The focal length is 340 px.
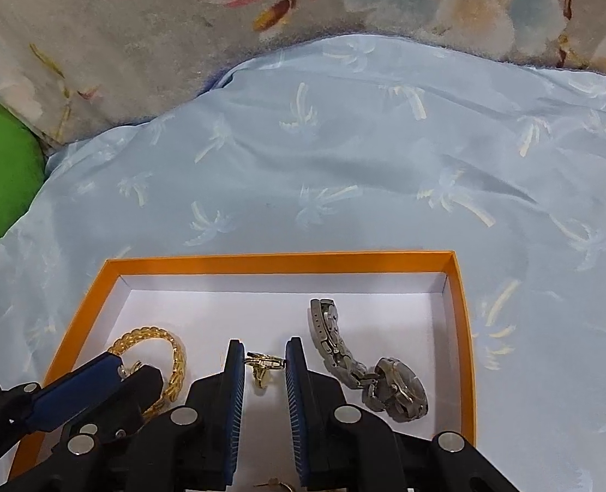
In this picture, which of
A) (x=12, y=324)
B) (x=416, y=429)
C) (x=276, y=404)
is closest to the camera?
(x=416, y=429)

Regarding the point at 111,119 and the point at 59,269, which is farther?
the point at 111,119

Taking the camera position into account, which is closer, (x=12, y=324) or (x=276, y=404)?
(x=276, y=404)

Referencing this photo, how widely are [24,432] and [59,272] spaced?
18.8 centimetres

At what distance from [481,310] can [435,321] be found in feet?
0.091

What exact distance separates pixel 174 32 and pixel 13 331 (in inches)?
13.11

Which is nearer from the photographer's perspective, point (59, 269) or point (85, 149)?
point (59, 269)

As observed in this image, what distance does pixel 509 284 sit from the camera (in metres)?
0.159

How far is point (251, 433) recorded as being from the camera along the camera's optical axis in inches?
5.31

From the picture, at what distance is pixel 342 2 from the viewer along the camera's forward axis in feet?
0.821

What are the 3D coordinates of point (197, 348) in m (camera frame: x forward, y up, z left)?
(0.171, -0.055, 0.056)

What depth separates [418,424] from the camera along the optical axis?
0.406 feet

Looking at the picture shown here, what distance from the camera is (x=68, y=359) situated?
0.498 ft

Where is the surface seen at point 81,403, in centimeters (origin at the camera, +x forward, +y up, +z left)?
(11.3, -6.9, 9.7)

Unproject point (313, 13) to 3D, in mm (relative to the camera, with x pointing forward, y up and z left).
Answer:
(263, 219, -17)

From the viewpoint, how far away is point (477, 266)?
17.2 centimetres

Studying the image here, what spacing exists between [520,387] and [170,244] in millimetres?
238

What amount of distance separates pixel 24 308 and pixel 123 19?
31.0 cm

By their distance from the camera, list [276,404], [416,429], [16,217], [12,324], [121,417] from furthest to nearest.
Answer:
1. [16,217]
2. [12,324]
3. [276,404]
4. [416,429]
5. [121,417]

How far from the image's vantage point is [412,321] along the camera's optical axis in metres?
0.158

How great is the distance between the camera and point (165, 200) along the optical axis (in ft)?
0.862

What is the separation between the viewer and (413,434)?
12.1 centimetres

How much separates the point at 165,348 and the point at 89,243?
143 millimetres
